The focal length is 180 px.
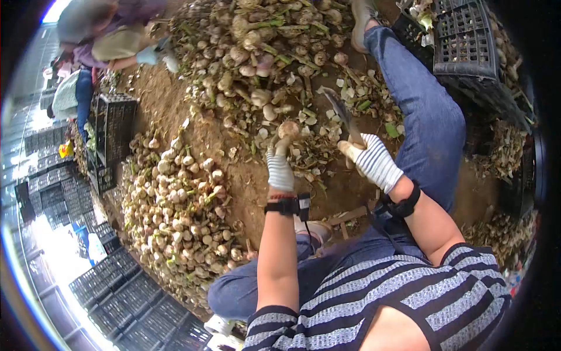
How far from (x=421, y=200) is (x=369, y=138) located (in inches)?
5.93

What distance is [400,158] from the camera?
0.327 m

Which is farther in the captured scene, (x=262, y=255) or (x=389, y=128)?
(x=389, y=128)

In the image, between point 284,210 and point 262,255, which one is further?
point 284,210

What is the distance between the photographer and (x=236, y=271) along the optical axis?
440mm

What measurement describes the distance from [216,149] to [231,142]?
79mm

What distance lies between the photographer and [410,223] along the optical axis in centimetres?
26.4

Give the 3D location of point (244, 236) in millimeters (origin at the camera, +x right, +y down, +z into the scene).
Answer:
(-132, 303, 777)

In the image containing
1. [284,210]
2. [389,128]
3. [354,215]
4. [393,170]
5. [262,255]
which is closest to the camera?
[393,170]

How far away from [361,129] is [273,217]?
423mm

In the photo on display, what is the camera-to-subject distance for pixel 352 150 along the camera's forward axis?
0.287 meters

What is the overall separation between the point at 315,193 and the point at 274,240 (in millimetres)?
328

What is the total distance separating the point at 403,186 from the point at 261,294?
335 mm

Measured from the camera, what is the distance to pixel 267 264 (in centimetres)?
32.9

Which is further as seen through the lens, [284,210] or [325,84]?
[325,84]

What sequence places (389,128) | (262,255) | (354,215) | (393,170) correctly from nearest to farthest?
(393,170)
(262,255)
(389,128)
(354,215)

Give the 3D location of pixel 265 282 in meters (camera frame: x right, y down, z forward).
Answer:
(-0.016, 0.228, 0.311)

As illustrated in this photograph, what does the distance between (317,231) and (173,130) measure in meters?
0.790

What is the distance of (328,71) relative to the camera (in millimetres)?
515

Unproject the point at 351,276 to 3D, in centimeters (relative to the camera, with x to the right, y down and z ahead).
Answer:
(13.4, 18.4, 24.7)

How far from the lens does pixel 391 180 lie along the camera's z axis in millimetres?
255

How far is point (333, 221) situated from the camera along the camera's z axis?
2.000 feet

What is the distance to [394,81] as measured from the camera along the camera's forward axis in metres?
0.329
